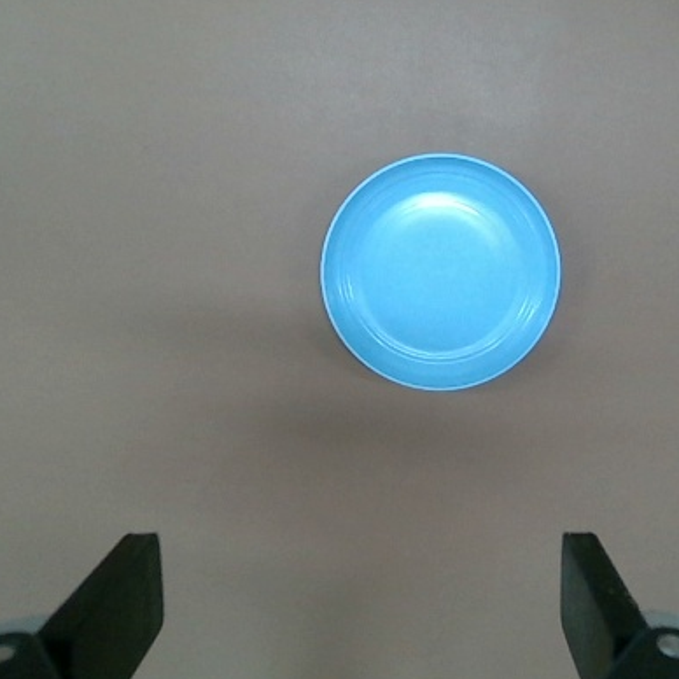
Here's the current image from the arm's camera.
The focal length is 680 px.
**Edge to edge, how wide is the blue plate, in m? Roughly is fine.**
0.20

